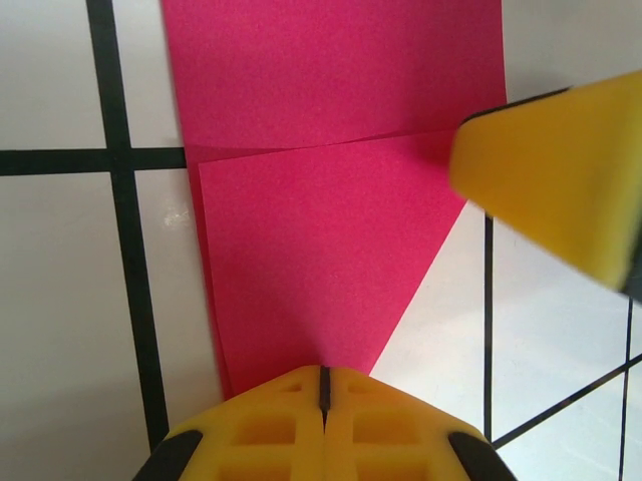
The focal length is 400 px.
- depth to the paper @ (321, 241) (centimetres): 9.2
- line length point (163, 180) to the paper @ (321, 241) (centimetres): 3.7
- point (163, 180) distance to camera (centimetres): 7.4
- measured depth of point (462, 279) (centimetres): 11.9
